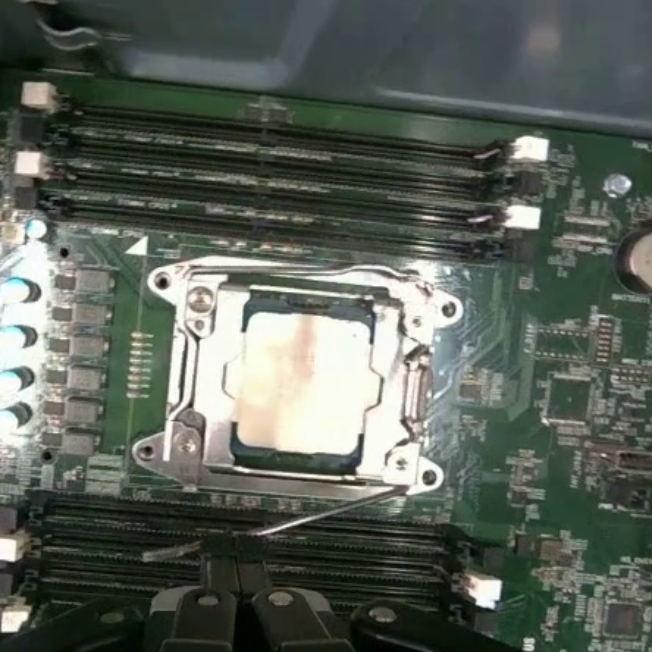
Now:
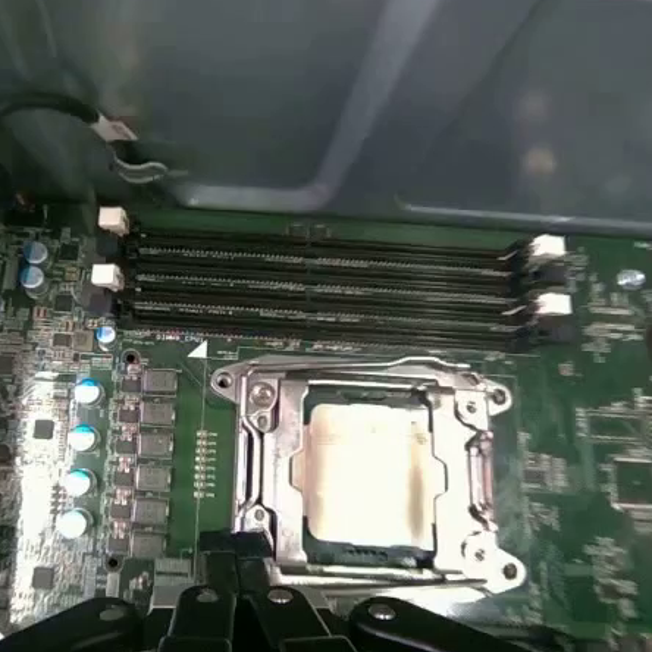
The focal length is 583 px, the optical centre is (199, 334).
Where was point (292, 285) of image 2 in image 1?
[244, 177]
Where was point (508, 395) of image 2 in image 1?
[459, 308]
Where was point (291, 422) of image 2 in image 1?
[228, 328]
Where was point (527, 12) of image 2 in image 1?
out of view
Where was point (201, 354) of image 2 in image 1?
[140, 251]
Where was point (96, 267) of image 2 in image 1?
[20, 156]
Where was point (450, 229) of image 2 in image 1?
[427, 118]
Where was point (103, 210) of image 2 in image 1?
[27, 86]
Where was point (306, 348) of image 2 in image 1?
[253, 249]
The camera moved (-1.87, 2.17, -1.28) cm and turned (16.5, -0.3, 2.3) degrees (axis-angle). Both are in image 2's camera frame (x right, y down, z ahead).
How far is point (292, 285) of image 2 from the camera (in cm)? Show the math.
Match in image 1: (244, 177)
Lens distortion: small
Without the rotation = (244, 177) rotated by (-16.5, 0.3, -2.3) degrees = (243, 347)
Parallax in y = 347 - 285 = 62 px
Pixels from centre = 347 - 334 = 13 px
Depth = (focal length * move down - pixels from centre * move ahead) / parallax = (583 * 2.17 - 13 * (-1.28)) / 62 = (1265.11 - (-16.64)) / 62 = 1281.75 / 62 = 20.7 cm
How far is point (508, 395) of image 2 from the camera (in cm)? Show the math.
Match in image 1: (459, 308)
Lens distortion: small
Without the rotation = (459, 308) rotated by (-16.5, 0.3, -2.3) degrees = (472, 468)
Parallax in y = 468 - 395 = 73 px
Pixels from centre = 468 - 334 = 134 px
Depth = (focal length * move down - pixels from centre * move ahead) / parallax = (583 * 2.17 - 134 * (-1.28)) / 73 = (1265.11 - (-171.52)) / 73 = 1436.63 / 73 = 19.7 cm
